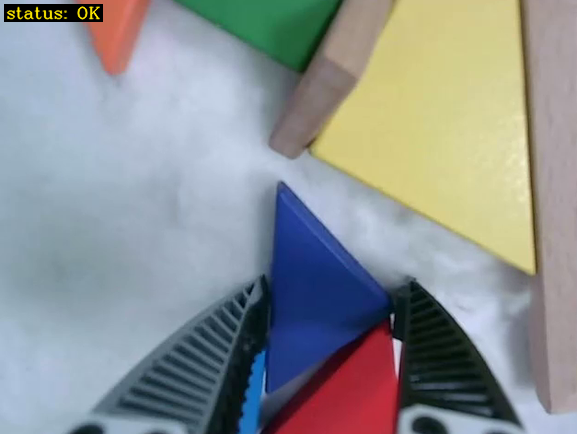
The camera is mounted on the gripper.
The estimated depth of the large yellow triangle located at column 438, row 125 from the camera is 89 millimeters.
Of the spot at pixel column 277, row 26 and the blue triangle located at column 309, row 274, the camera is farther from the blue triangle located at column 309, row 274.
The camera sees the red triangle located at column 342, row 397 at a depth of 129 millimeters.
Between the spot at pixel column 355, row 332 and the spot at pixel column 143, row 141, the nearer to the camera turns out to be the spot at pixel column 143, row 141.
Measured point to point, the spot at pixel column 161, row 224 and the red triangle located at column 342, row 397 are 75 millimeters apart.
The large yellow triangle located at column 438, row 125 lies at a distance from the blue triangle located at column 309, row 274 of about 49 millimeters.
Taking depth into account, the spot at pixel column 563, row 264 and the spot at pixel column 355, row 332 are 54 millimeters apart.
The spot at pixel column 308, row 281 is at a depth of 113 millimeters.
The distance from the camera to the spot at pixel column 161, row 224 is 109 millimeters.
